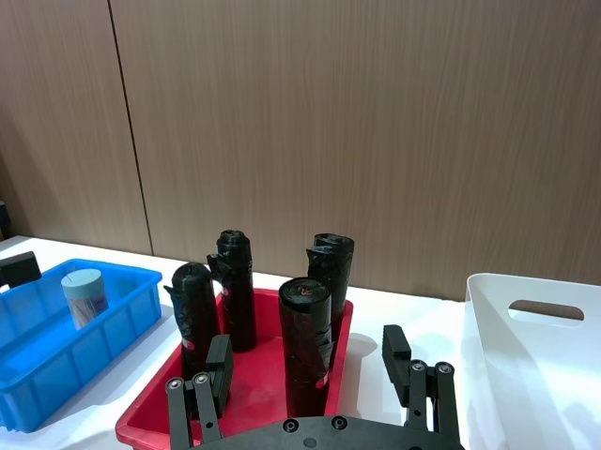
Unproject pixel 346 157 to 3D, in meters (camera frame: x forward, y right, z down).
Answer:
(0.571, 0.073, -0.106)

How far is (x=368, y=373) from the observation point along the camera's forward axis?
1.497 feet

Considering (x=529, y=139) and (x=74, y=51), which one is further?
(x=74, y=51)

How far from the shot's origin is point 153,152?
677 mm

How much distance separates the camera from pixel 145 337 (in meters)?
0.518

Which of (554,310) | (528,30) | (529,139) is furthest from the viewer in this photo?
(554,310)

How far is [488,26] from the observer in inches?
17.91

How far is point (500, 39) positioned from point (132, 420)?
57.7 cm

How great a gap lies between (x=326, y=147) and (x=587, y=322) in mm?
402

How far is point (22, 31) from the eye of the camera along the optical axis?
665 mm

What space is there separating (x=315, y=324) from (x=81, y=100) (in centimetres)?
64.3

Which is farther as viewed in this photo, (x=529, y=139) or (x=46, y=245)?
(x=46, y=245)

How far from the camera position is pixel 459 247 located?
567 mm

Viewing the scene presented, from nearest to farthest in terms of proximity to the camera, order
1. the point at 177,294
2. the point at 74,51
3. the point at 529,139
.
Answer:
the point at 177,294
the point at 529,139
the point at 74,51

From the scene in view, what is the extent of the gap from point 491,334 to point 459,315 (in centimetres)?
10.0

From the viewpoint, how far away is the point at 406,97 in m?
0.514

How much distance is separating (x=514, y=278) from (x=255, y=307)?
32.3cm

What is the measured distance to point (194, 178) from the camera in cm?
66.9

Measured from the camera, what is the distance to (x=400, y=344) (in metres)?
0.147

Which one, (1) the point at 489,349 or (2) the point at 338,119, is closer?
(1) the point at 489,349

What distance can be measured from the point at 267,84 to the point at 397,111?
202mm

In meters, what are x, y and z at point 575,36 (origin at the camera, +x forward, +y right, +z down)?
(0.433, 0.326, -0.224)

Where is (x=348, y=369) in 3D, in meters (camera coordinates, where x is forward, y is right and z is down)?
(0.462, 0.063, 0.181)
